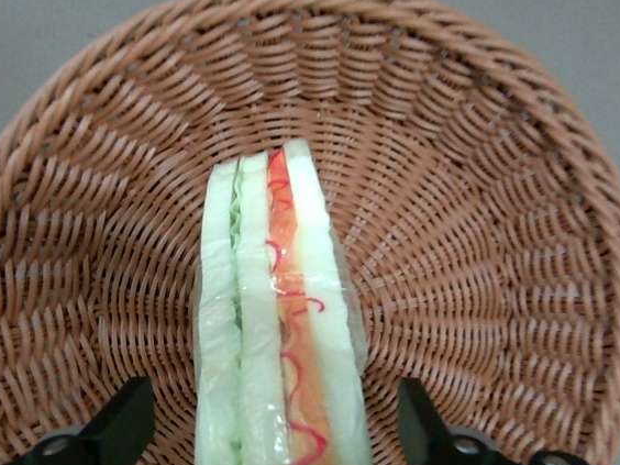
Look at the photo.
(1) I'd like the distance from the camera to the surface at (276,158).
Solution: 17.8 centimetres
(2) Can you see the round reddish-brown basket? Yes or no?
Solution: yes
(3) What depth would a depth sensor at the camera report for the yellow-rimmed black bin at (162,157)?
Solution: No yellow-rimmed black bin in view, so I can't say.
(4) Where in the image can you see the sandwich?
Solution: (280,344)
